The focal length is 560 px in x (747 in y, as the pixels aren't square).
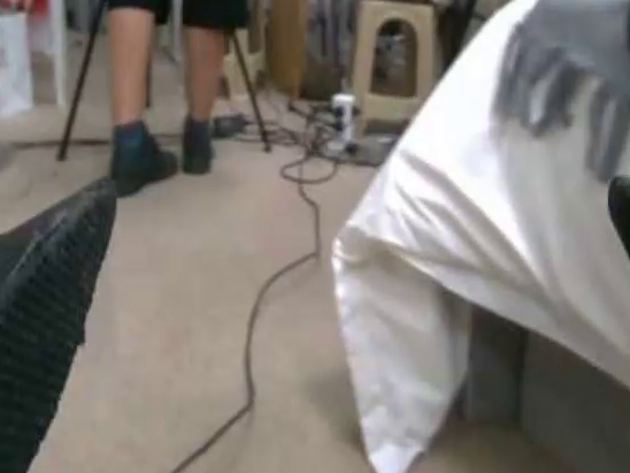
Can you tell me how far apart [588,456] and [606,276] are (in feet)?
0.927

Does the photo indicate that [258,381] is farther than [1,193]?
No

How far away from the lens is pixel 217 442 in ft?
2.891

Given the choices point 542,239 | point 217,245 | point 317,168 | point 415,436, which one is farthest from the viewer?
point 317,168

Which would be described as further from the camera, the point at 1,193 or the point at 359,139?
the point at 359,139

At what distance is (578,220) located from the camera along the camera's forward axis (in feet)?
2.137

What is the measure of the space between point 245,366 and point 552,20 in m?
0.665

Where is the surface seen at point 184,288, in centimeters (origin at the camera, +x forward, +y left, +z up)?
(123.6, 28.3, -8.3)

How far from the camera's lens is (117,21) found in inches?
62.12

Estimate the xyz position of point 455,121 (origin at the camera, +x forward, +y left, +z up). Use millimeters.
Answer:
(789, -200, 123)

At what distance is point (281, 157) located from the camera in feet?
6.569

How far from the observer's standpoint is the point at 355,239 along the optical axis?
34.45 inches

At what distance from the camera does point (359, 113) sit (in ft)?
7.165

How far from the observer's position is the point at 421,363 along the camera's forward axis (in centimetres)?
87.2

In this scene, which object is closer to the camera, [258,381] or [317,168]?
[258,381]

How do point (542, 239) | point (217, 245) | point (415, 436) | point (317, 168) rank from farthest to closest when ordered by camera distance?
point (317, 168)
point (217, 245)
point (415, 436)
point (542, 239)

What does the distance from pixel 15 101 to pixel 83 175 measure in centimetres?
69.3

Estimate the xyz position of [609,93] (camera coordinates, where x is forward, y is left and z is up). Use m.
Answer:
(0.620, -0.331, 0.120)

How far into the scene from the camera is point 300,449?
34.73 inches

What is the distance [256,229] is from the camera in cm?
150.8

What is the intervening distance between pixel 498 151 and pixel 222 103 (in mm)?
1835

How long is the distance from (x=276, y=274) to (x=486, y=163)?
65.4cm
